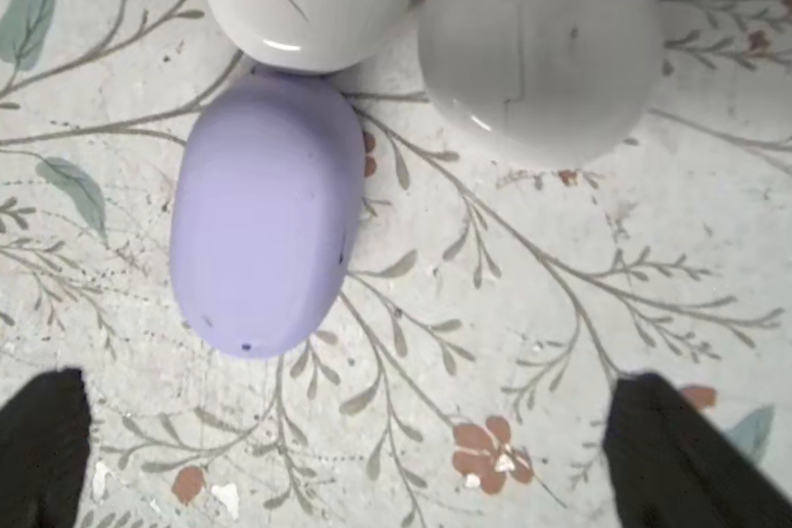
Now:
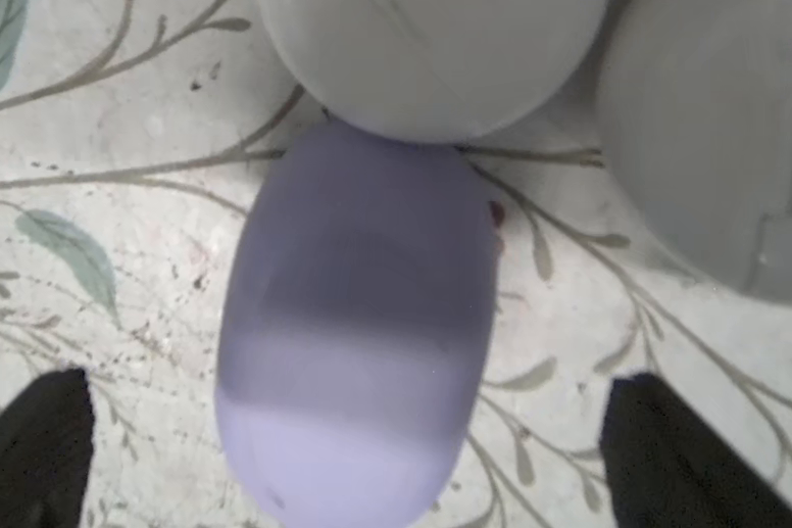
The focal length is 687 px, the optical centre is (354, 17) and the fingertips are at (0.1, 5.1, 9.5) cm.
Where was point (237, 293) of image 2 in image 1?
[183, 193]
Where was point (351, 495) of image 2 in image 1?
[257, 316]
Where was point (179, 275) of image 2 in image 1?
[151, 202]
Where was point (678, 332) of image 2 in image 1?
[496, 223]
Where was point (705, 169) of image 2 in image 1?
[471, 74]
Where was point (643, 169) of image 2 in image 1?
[440, 81]
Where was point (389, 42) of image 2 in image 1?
[281, 3]
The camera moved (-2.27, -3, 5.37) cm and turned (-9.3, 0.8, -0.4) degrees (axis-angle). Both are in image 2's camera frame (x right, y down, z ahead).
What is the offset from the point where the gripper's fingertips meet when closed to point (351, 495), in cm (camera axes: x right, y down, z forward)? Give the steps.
Match in image 1: (257, 316)
Lens distortion: small
Corrected for the turn = (257, 316) rotated by (9.3, -0.8, 0.4) degrees = (251, 191)
Parallax in y = 191 - 495 = -304 px
Pixels from centre = 191 - 17 = 174 px
Depth = (focal length × move down - pixels from centre × move ahead) / parallax = (687 × (-3) - 174 × 5.37) / (-304) = (-2061 - 934.38) / (-304) = -2995.38 / (-304) = 9.9 cm
Right of the camera ≈ 0.0 cm
Down from the camera ≈ 6.4 cm
Offset = (right, down, depth) - fingertips = (0.0, 6.4, 9.9) - (0.1, 5.1, 9.5) = (-0.1, 1.3, 0.4) cm
Between the fingers? maybe
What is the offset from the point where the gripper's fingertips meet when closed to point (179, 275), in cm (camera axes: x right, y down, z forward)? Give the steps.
Match in image 1: (151, 202)
Lens distortion: small
Corrected for the turn = (151, 202) rotated by (9.3, -0.8, 0.4) degrees = (146, 86)
Parallax in y = 86 - 275 = -189 px
Pixels from centre = 86 - 17 = 69 px
Depth = (focal length × move down - pixels from centre × move ahead) / parallax = (687 × (-3) - 69 × 5.37) / (-189) = (-2061 - 370.53) / (-189) = -2431.53 / (-189) = 12.9 cm
Right of the camera ≈ -3.3 cm
Down from the camera ≈ 4.5 cm
Offset = (right, down, depth) - fingertips = (-3.3, 4.5, 12.9) - (0.1, 5.1, 9.5) = (-3.4, -0.6, 3.4) cm
Between the fingers? no
